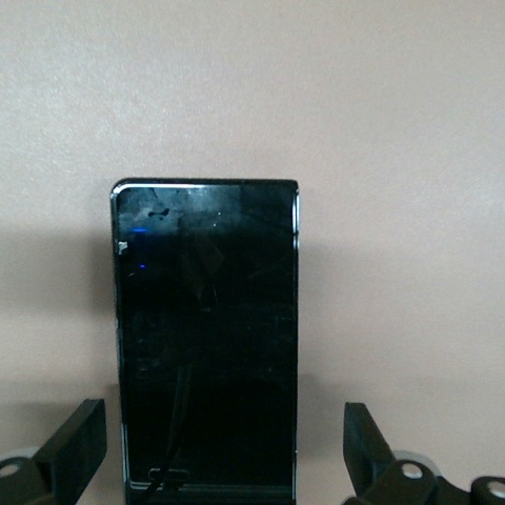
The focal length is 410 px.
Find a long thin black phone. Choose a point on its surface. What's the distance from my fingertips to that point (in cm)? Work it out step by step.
Where the fingertips would meet: at (226, 411), depth ~ 16.4 cm
Long thin black phone: at (204, 249), depth ~ 14.0 cm
Forward = object depth - fingertip depth = 14.0 - 16.4 = -2.4 cm
Right of the fingertips ~ -0.6 cm
Down from the fingertips ~ -6.5 cm
Straight-line distance = sqrt(forward**2 + right**2 + down**2) = sqrt((-2.4)**2 + (-0.6)**2 + (-6.5)**2) = 7.0 cm
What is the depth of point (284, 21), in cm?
16.1
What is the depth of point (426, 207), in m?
0.190
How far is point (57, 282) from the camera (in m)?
0.153
